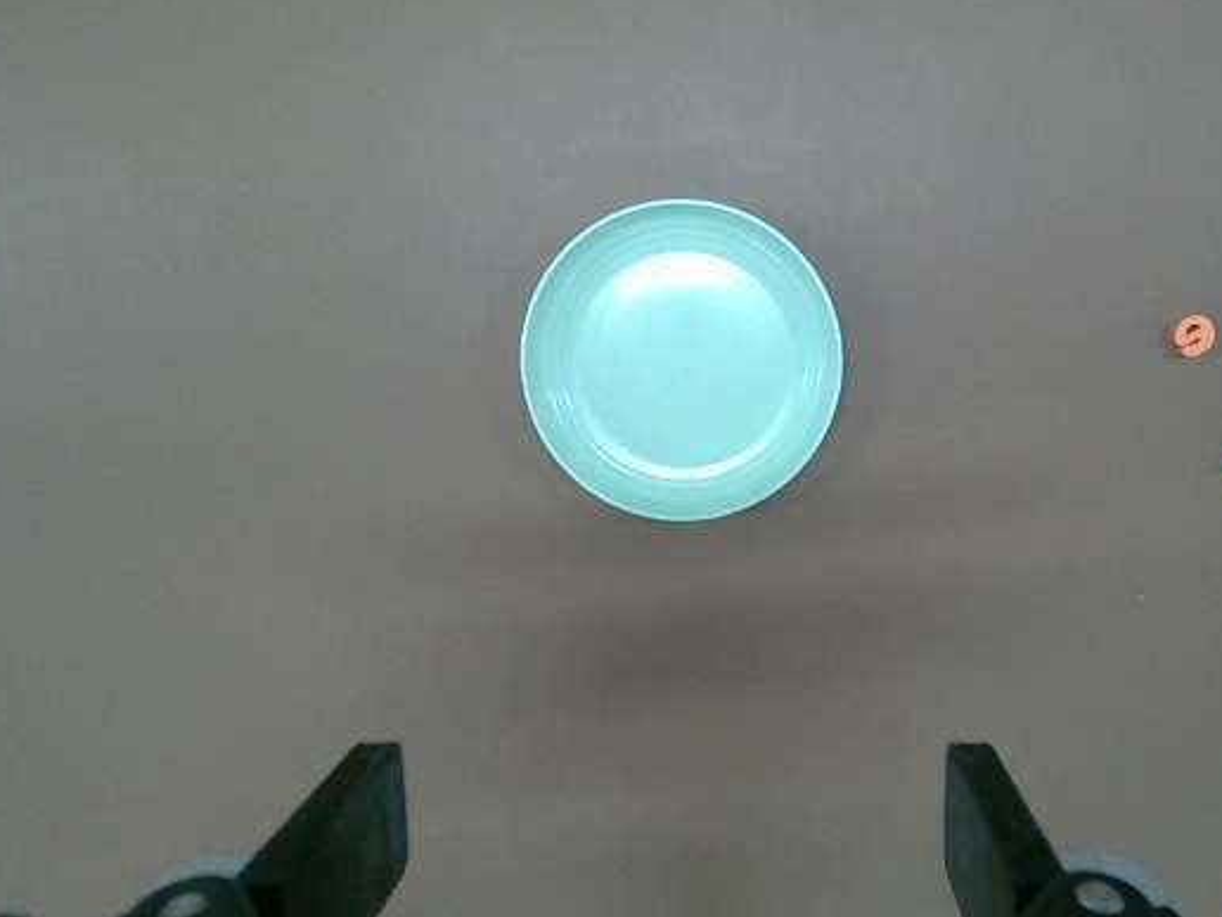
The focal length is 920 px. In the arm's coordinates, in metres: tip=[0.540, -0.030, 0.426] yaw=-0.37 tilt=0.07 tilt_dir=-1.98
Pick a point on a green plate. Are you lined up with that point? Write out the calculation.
Green plate: at (683, 344)
Spot straight below the gripper: (720, 410)
Offset right in the image ~ -0.022 m
Offset up in the image ~ 0.042 m
Image right, in the arm's axes = (cos(yaw), sin(yaw)) = (cos(-0.37), sin(-0.37)) = (0.932, -0.362)
Image up, in the arm's axes = (-sin(yaw), cos(yaw)) = (0.362, 0.932)
Move = offset right * image right + offset up * image up = -0.022 * (0.932, -0.362) + 0.042 * (0.362, 0.932) = (-0.005, 0.047) m
Goal = tip + move = (0.540, -0.030) + (-0.005, 0.047) = (0.535, 0.017) m
Length of the move = sqrt((-0.005)**2 + 0.047**2) = 0.047 m
Lined up (within 0.02 m)? 0.047 >= 0.02, so no
